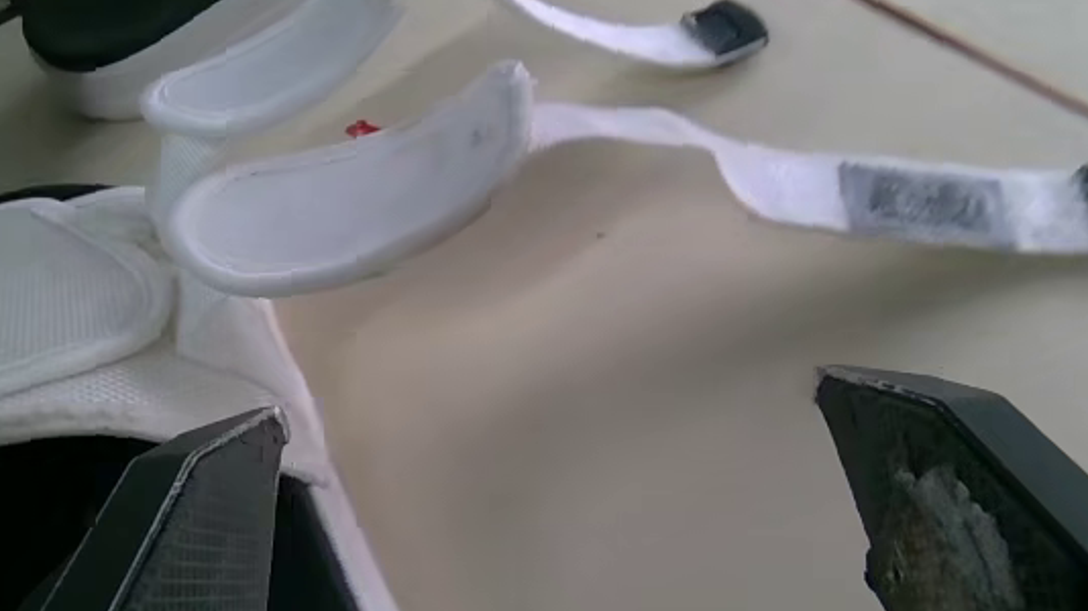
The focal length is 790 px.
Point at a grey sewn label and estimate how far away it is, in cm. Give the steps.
Position in the image: (897, 202)
Endpoints: (843, 198), (1005, 215)
Apparent size = sqrt((1005 - 843)**2 + (215 - 198)**2) = 163 px
True size ~ 3.1 cm
Distance = focal length * true size / apparent size = 790 * 3.1 / 163 = 15.0 cm
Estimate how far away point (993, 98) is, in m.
0.18
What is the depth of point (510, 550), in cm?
15.3
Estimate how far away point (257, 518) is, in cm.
9.2
